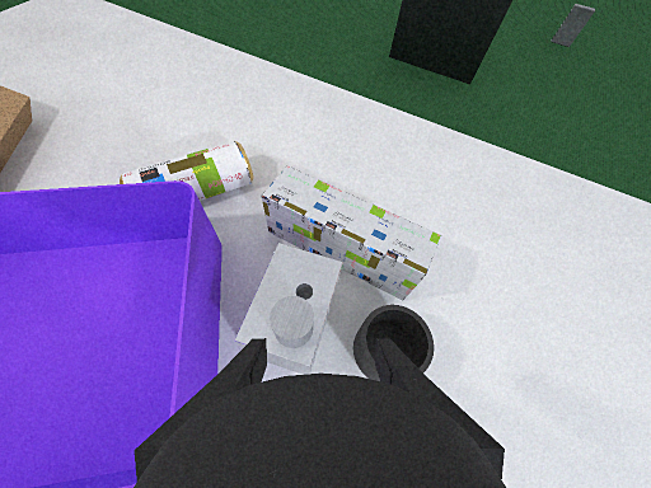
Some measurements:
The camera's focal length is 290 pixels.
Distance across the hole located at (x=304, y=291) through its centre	1.4 cm
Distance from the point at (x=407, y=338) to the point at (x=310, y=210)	15.8 cm
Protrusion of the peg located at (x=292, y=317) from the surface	3.0 cm
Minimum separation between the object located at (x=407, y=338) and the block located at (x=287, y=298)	3.1 cm
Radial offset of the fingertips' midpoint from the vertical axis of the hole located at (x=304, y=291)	5.8 cm
